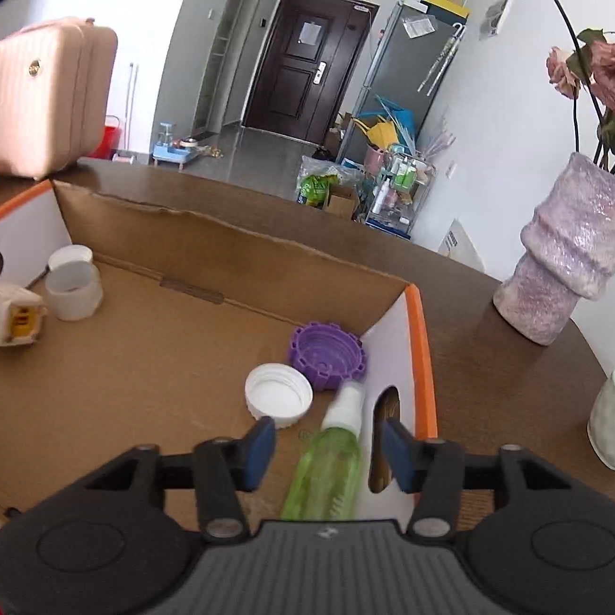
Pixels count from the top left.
### In standard image pixel coordinates, would the check x(the lilac vase) > x(the white cap near (277, 390)) pass?
Yes.

### To get the lilac vase out of the picture by the shortest sideways route, do I slide it right or left?
Right.

### To get the green spray bottle near (329, 464) sharp after focusing on the lilac vase, would the focus have to move farther out?
No.

### If the camera may only move in a straight line, which of the white cap near (277, 390) or the lilac vase is the longer trip to bump?
The lilac vase.

